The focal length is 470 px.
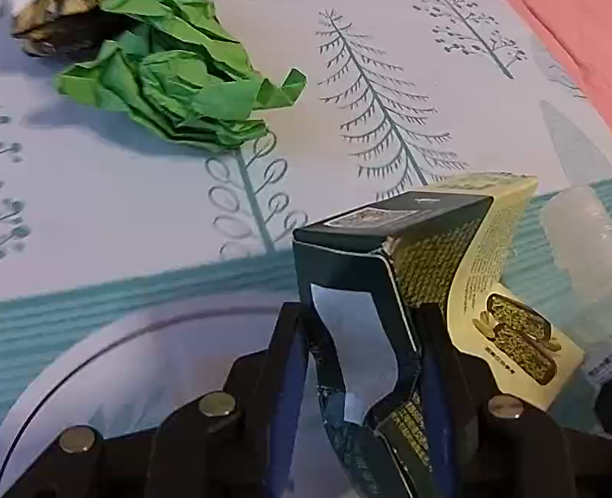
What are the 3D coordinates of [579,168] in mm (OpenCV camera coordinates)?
(166, -46, 247)

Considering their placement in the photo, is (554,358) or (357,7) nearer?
(554,358)

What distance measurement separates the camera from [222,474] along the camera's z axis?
0.235ft

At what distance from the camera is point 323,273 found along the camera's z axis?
112 mm

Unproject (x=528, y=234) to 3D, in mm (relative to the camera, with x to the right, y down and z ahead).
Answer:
(107, -6, 209)

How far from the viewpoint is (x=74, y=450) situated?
0.073 metres

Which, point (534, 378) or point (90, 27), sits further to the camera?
point (90, 27)

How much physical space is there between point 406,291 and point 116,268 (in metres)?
0.100

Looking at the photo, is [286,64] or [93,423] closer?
[93,423]

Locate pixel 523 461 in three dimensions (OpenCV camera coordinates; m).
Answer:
(0.033, 0.035, 0.063)

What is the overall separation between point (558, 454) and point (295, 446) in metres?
0.094

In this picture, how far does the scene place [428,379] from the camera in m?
0.096

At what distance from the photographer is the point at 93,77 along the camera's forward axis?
0.514 feet

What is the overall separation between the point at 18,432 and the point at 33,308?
0.138 feet

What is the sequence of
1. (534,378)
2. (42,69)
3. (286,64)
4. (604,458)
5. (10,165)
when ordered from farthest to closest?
(286,64) > (42,69) > (10,165) > (534,378) > (604,458)

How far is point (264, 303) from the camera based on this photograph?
16.2 centimetres

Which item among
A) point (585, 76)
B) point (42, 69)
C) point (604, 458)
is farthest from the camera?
point (585, 76)

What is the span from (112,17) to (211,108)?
0.220ft

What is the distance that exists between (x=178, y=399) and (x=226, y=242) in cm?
5.9

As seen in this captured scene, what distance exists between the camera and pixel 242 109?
0.156m

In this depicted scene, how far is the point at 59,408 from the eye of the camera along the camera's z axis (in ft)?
0.416

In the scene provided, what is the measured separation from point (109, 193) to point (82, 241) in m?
0.022

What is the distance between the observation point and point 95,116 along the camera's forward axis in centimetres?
17.8
